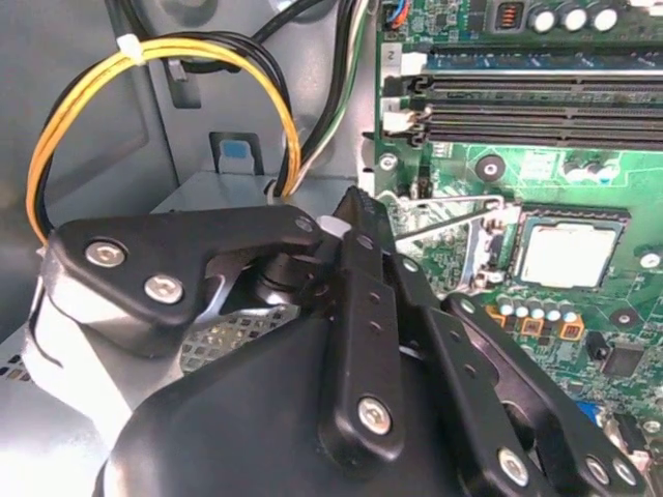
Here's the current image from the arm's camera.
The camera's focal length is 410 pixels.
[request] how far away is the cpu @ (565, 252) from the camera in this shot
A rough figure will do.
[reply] ~7 inches
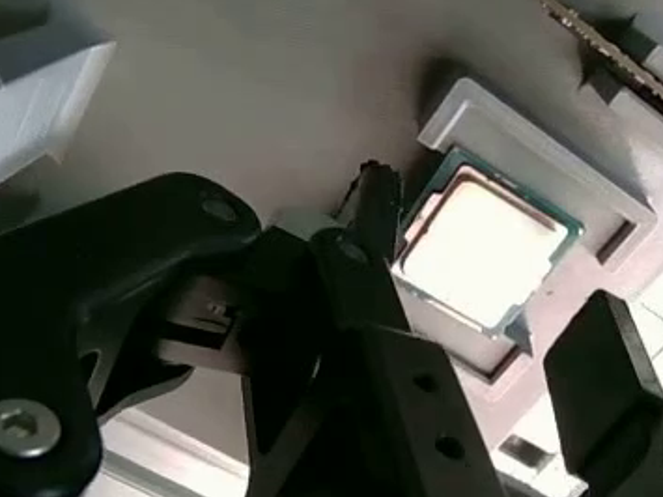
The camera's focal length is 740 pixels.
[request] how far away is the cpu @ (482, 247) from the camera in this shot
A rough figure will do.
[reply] ~7 inches
